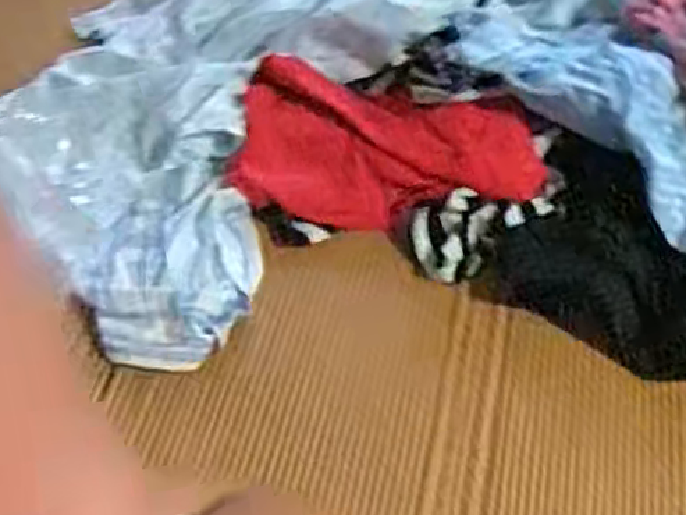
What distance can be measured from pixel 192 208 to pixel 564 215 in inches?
12.93

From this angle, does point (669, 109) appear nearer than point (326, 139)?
Yes

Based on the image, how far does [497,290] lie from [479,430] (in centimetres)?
13.1

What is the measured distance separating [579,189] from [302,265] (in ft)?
0.823

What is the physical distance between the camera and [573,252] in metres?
0.786

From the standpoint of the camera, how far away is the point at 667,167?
73.9 cm

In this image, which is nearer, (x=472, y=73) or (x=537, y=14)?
(x=472, y=73)

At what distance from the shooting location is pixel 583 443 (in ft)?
2.332

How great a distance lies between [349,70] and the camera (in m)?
0.893

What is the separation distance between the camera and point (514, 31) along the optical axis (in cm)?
80.7

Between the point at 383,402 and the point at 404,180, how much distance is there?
0.686 ft

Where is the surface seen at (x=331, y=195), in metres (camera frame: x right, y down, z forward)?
(-0.010, -0.056, 0.829)

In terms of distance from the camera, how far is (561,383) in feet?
2.432

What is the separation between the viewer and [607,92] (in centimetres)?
75.2

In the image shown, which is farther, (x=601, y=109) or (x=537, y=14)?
(x=537, y=14)

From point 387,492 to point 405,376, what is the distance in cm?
9.7

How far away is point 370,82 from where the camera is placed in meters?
0.885

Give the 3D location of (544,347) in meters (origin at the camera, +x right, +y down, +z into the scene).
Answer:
(0.167, 0.074, 0.761)

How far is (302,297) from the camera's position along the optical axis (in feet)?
2.568

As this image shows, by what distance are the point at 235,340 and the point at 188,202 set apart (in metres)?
0.149

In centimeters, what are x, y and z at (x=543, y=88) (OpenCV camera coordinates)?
(16.8, -14.2, 77.0)
